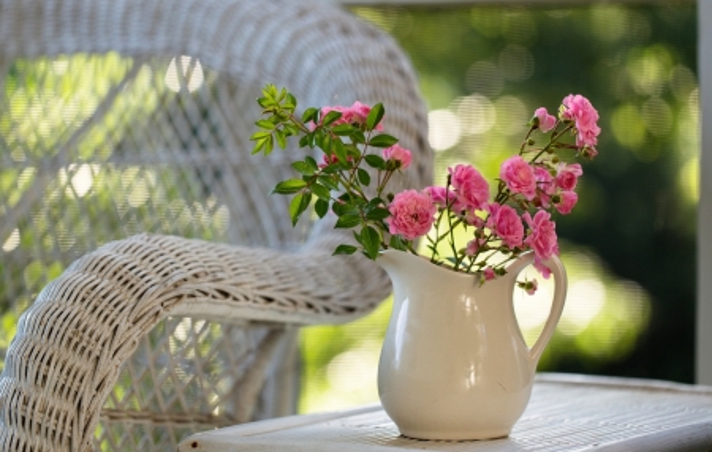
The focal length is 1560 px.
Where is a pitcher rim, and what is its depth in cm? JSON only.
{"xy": [443, 264], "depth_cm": 142.5}
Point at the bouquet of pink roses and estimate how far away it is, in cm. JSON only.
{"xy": [432, 206], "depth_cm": 136.7}
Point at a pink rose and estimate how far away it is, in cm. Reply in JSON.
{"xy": [541, 239], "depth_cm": 136.5}
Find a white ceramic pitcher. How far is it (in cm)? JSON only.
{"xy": [458, 350], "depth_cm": 140.3}
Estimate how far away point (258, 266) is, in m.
1.619
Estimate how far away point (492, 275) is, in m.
1.407
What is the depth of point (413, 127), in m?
1.872
